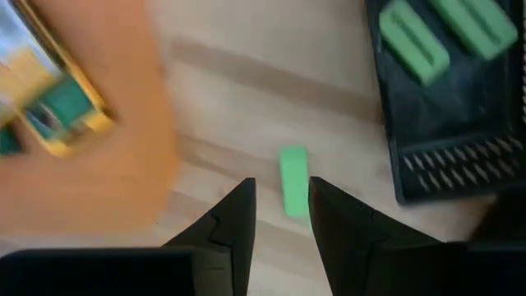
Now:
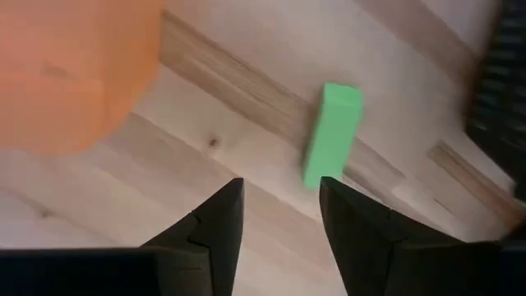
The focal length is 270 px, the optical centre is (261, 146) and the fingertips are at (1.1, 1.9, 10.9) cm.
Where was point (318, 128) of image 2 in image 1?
[283, 175]
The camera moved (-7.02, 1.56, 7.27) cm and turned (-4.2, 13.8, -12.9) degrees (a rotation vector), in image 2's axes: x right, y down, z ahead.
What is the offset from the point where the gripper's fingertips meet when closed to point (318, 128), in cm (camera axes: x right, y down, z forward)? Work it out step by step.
Same point in image 1: (283, 175)
Lens distortion: small
With the camera's turn undone = (283, 175) rotated by (4.2, -13.8, 12.9) degrees = (213, 152)
Shift in x = 213 - 318 = -105 px
Pixels from centre = 213 - 261 = -48 px
Depth = (focal length × move right - pixels from centre × move ahead) / shift = (270 × (-7.02) - (-48) × 7.27) / (-105) = (-1895.4 - (-348.96)) / (-105) = -1546.44 / (-105) = 14.7 cm
Right of the camera = (x - centre x) × depth / focal length = (318 - 261) × 14.7 / 270 = 3.1 cm
Down from the camera = (y - centre y) × depth / focal length = (128 - 146) × 14.7 / 270 = -1.0 cm
From the fingertips = (right, down, depth) - fingertips = (3.1, -1.0, 14.7) - (1.1, 1.9, 10.9) = (2.0, -2.9, 3.8) cm
Would closing now pinch that exact spot? no
